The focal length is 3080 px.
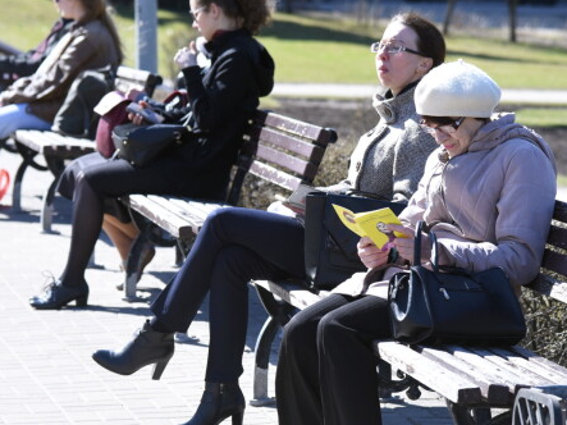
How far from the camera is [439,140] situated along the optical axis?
9581 mm

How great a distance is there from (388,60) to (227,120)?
129 inches

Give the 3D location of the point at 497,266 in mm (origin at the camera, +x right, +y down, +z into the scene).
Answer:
(635, 162, 9149)

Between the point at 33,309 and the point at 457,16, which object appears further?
the point at 457,16

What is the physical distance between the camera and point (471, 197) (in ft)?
31.2

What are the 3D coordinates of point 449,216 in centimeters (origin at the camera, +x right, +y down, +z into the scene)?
(53, 1, 984)

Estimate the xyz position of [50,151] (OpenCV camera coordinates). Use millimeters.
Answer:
(-1359, -355, 17953)

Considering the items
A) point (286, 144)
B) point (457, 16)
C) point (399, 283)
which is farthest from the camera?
point (457, 16)

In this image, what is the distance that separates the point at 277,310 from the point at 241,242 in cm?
75

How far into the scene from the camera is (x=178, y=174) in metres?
14.6

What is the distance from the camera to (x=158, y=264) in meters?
17.7

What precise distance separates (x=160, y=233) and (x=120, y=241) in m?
0.48

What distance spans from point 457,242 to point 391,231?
0.28m

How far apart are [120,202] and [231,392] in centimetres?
444

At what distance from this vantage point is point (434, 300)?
29.1ft

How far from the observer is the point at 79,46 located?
1872 cm

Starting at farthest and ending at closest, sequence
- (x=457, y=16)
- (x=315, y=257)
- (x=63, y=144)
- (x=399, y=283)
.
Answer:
1. (x=457, y=16)
2. (x=63, y=144)
3. (x=315, y=257)
4. (x=399, y=283)

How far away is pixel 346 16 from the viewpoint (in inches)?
2733

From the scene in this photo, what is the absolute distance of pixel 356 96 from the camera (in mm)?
39201

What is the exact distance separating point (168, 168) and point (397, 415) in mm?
3019

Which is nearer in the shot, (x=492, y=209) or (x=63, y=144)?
(x=492, y=209)

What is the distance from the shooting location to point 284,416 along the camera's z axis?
9.94m
